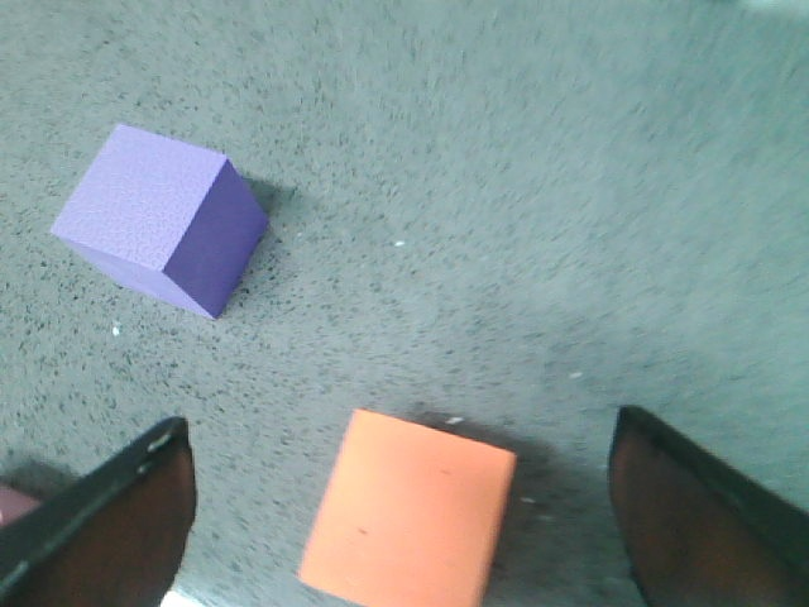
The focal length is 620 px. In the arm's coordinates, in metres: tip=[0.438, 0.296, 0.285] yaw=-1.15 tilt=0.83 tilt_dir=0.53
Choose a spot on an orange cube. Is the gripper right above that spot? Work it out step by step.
Orange cube: pixel (406, 531)
Spot straight below the gripper: (455, 524)
Offset right in the image: about -0.016 m
Offset up in the image: about -0.002 m
Image right, in the arm's axes = (cos(yaw), sin(yaw)) = (cos(-1.15), sin(-1.15)) = (0.408, -0.913)
Image up, in the arm's axes = (-sin(yaw), cos(yaw)) = (0.913, 0.408)
Move = offset right * image right + offset up * image up = -0.016 * (0.408, -0.913) + (-0.002) * (0.913, 0.408) = (-0.008, 0.014) m
Goal = tip + move = (0.438, 0.296) + (-0.008, 0.014) = (0.430, 0.310) m
Length of the move = sqrt((-0.008)^2 + 0.014^2) = 0.016 m
Lined up (within 0.02 m)? 0.016 < 0.02, so yes
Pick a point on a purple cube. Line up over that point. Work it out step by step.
Purple cube: pixel (164, 215)
Spot straight below the gripper: (455, 524)
Offset right in the image: about -0.117 m
Offset up in the image: about 0.127 m
Image right, in the arm's axes = (cos(yaw), sin(yaw)) = (cos(-1.15), sin(-1.15)) = (0.408, -0.913)
Image up, in the arm's axes = (-sin(yaw), cos(yaw)) = (0.913, 0.408)
Move = offset right * image right + offset up * image up = -0.117 * (0.408, -0.913) + 0.127 * (0.913, 0.408) = (0.068, 0.159) m
Goal = tip + move = (0.438, 0.296) + (0.068, 0.159) = (0.506, 0.455) m
Length of the move = sqrt(0.068^2 + 0.159^2) = 0.173 m
Lined up before moving (within 0.02 m)? 0.173 >= 0.02, so no
